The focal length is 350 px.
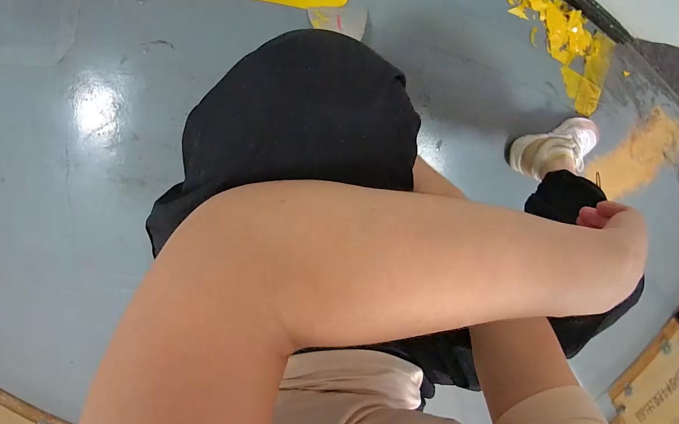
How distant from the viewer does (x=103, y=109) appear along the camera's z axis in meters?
0.527

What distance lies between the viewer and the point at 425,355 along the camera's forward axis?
390mm

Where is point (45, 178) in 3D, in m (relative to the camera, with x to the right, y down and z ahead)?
(-0.654, -0.068, 0.575)

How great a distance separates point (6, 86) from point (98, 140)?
0.303m

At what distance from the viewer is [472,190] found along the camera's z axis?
2.217 feet

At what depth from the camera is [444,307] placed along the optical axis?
0.129 m

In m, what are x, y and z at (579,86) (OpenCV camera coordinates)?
(0.542, -0.266, 0.605)

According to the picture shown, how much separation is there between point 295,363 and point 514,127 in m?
0.609

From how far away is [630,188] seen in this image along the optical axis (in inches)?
30.41

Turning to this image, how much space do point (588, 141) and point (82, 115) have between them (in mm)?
1054

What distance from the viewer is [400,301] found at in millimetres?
125

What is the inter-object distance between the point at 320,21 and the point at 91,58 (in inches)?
16.70

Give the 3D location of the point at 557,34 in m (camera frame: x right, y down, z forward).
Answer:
(0.450, -0.347, 0.538)

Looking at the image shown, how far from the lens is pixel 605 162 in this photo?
0.723 meters

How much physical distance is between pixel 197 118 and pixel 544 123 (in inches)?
27.91

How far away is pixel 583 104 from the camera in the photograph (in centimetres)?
63.1

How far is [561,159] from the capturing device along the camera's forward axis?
0.563m
